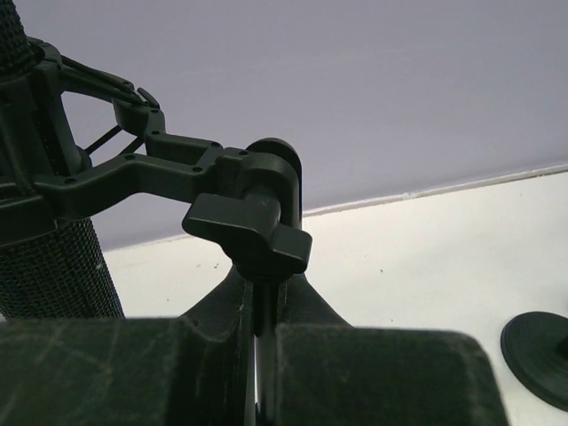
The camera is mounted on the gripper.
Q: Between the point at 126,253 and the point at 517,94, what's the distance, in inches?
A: Approximately 25.6 in
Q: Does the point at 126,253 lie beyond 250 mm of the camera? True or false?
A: True
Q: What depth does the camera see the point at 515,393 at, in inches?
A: Approximately 14.0 in
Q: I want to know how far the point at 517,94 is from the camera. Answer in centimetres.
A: Approximately 53.4 cm
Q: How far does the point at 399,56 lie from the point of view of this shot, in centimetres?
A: Approximately 45.0 cm
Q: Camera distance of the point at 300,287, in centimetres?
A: Approximately 10.1 cm
